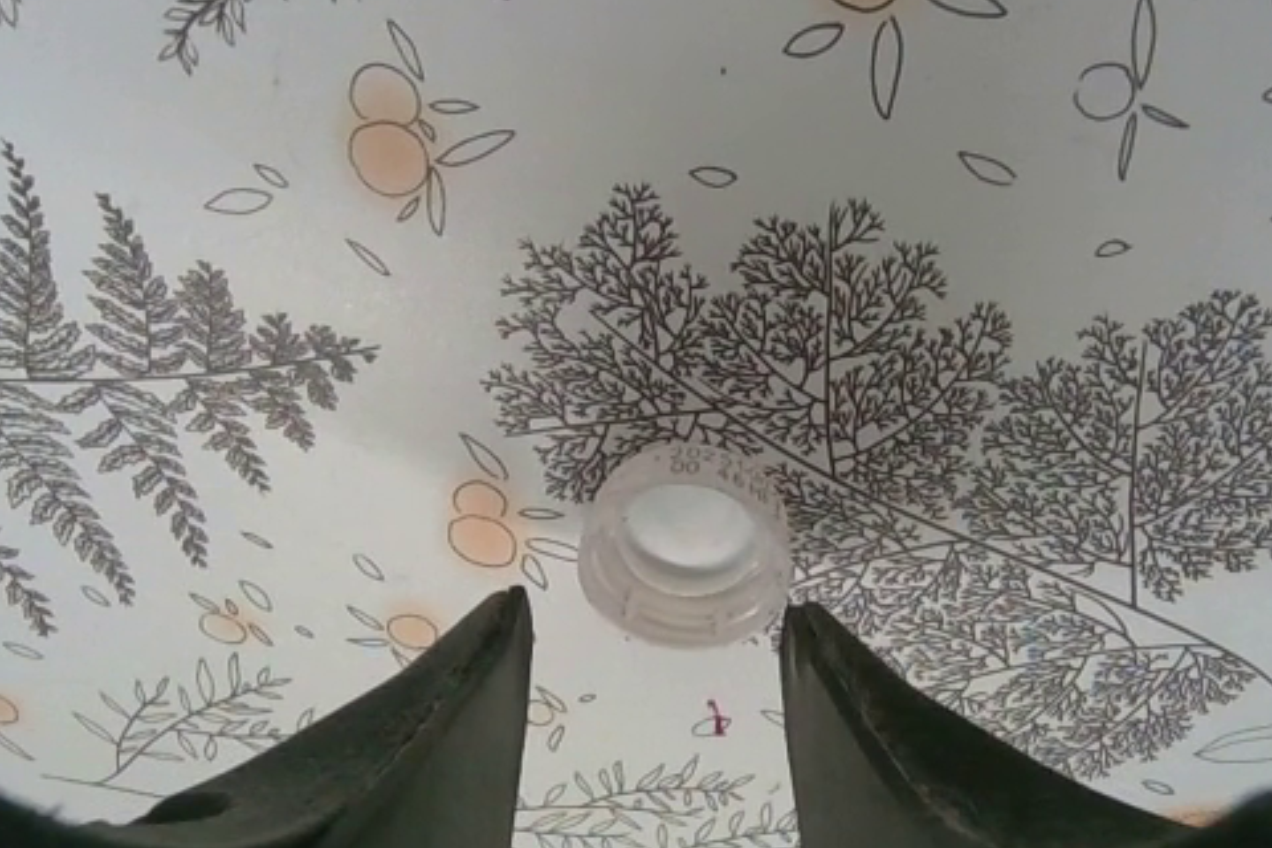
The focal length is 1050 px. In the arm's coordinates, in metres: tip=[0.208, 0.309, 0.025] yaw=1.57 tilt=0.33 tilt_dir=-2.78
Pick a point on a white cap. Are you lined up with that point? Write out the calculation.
White cap: at (685, 547)
Where the gripper would land: (663, 568)
Gap right in the image: about 0.003 m
Gap up in the image: about 0.003 m
Image right, in the arm's axes = (cos(yaw), sin(yaw)) = (cos(1.57), sin(1.57)) = (0.001, 1.000)
Image up, in the arm's axes = (-sin(yaw), cos(yaw)) = (-1.000, 0.001)
Move = gap right * image right + gap up * image up = 0.003 * (0.001, 1.000) + 0.003 * (-1.000, 0.001) = (-0.003, 0.003) m
Goal = tip + move = (0.208, 0.309) + (-0.003, 0.003) = (0.205, 0.312) m
Length of the move = sqrt((-0.003)^2 + 0.003^2) = 0.004 m
Lined up (within 0.02 m)? 0.004 < 0.02, so yes
